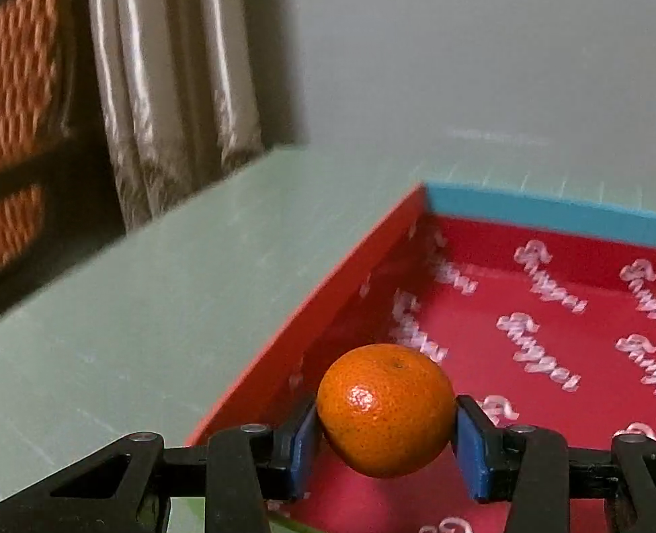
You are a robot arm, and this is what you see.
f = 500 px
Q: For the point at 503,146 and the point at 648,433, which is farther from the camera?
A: the point at 503,146
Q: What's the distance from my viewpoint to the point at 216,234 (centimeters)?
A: approximately 42.1cm
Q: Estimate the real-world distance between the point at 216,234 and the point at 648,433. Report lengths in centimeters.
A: approximately 35.0cm
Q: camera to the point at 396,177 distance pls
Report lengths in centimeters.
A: approximately 50.6cm
